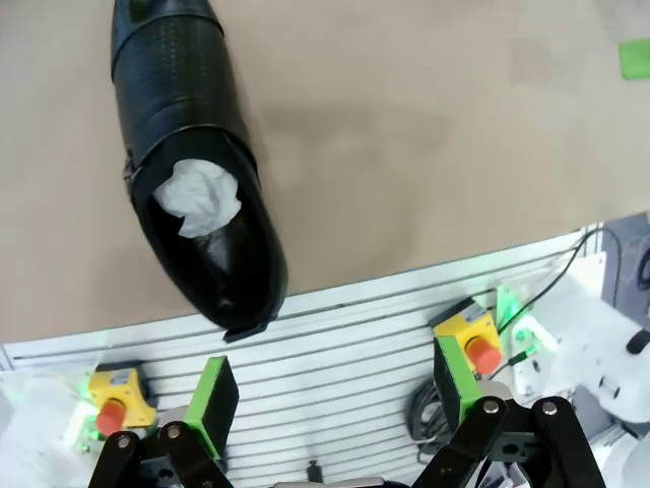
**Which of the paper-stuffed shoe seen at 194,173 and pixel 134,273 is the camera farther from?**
Pixel 134,273

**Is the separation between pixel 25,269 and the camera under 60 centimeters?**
Yes

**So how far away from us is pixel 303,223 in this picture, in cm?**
28.8 centimeters

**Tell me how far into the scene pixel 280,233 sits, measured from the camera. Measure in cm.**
28.8 centimeters

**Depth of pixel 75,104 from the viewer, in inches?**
9.0 inches

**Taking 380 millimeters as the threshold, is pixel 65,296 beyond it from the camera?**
No

